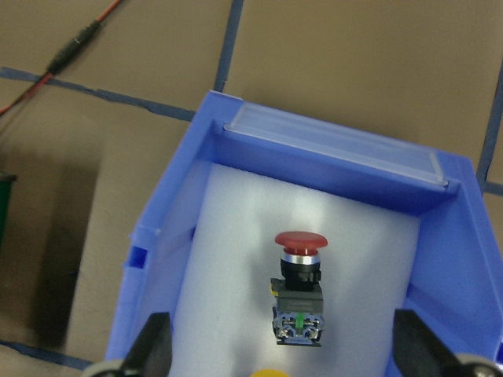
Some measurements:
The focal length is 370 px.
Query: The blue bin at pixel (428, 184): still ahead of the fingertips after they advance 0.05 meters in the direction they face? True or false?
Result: true
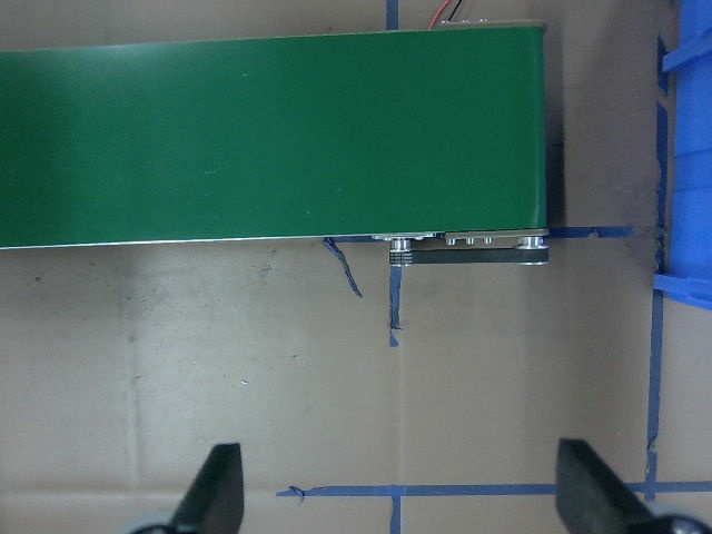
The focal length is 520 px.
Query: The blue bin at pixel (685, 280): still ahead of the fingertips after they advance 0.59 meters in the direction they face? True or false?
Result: false
